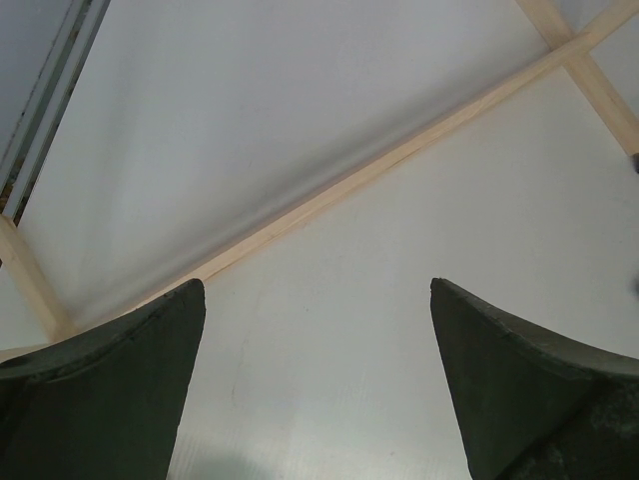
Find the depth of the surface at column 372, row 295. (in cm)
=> ~37.1 centimeters.
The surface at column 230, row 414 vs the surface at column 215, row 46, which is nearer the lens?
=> The surface at column 230, row 414.
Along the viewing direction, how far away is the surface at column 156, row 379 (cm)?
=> ~10.5 centimeters.
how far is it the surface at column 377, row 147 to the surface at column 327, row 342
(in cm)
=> ~19.9 centimeters.
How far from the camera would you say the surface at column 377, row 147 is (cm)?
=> ~39.6 centimeters.
